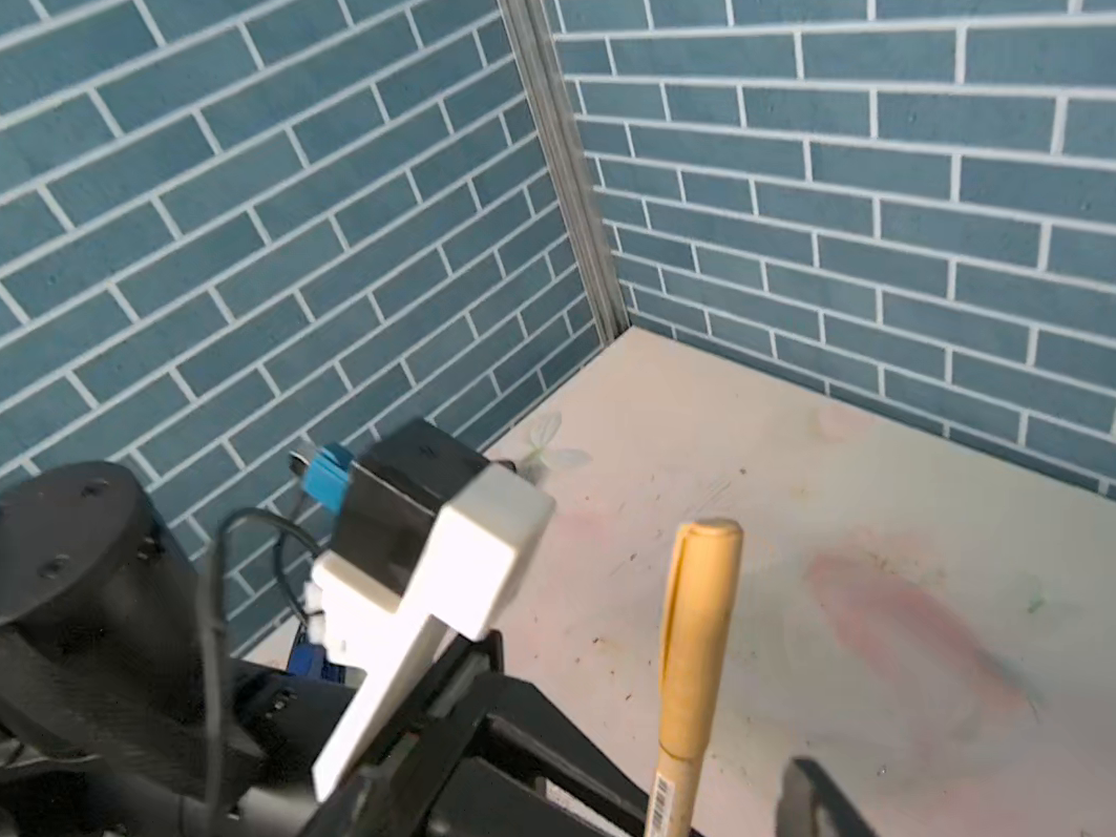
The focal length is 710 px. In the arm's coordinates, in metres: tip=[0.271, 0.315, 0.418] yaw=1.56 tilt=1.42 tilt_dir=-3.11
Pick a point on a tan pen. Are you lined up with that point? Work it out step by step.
Tan pen: pixel (692, 662)
Where the gripper would land if it went straight down: below the image
Offset right in the image ≈ 0.015 m
Offset up in the image ≈ 0.049 m
Image right, in the arm's axes = (cos(yaw), sin(yaw)) = (cos(1.56), sin(1.56)) = (0.011, 1.000)
Image up, in the arm's axes = (-sin(yaw), cos(yaw)) = (-1.000, 0.011)
Move = offset right × image right + offset up × image up = 0.015 × (0.011, 1.000) + 0.049 × (-1.000, 0.011) = (-0.049, 0.016) m
Target = tip + move = (0.271, 0.315) + (-0.049, 0.016) = (0.222, 0.331) m
Distance to move = √((-0.049)² + 0.016²) = 0.052 m
Lined up (within 0.02 m)? 0.052 ≥ 0.02, so no
